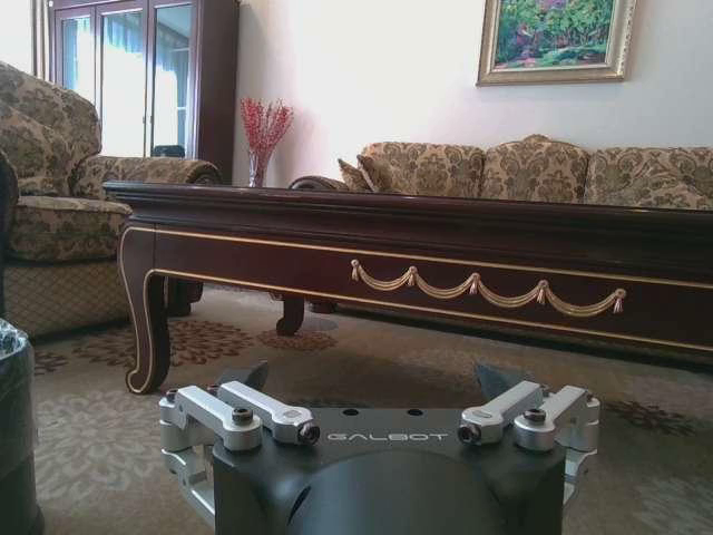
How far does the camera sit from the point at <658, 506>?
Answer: About 766 millimetres.
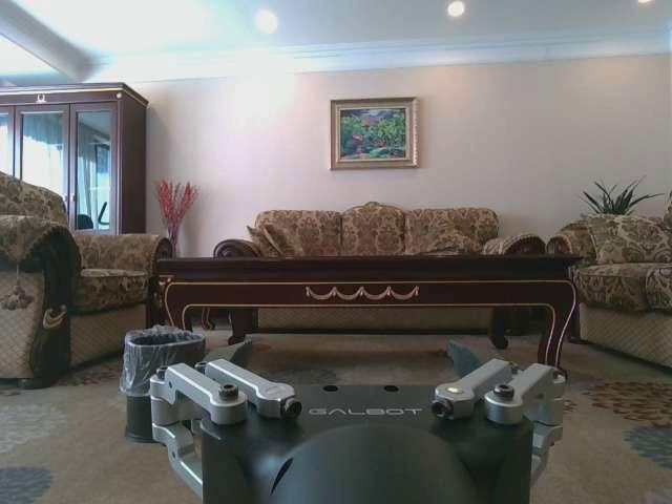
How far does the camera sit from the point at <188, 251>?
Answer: About 3907 millimetres.
